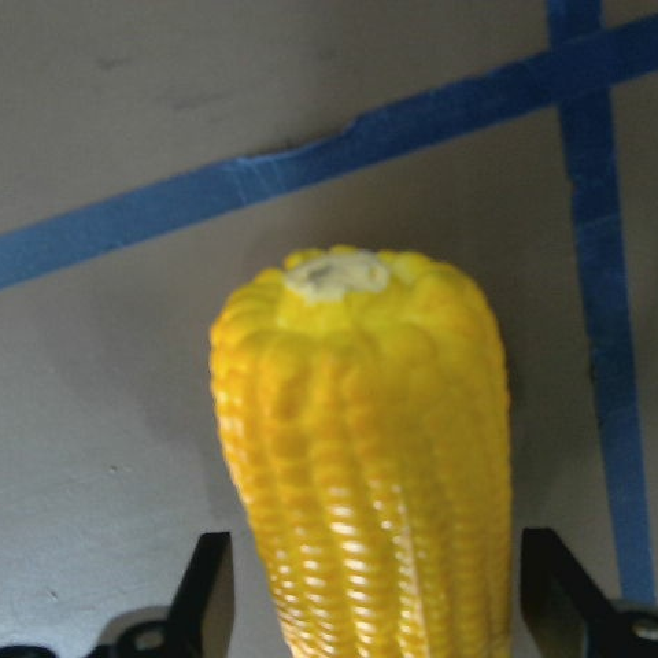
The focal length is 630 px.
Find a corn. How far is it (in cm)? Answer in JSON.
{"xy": [362, 400], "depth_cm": 9.3}
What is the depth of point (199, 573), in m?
0.131
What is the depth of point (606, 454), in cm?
15.9
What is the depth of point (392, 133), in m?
0.119
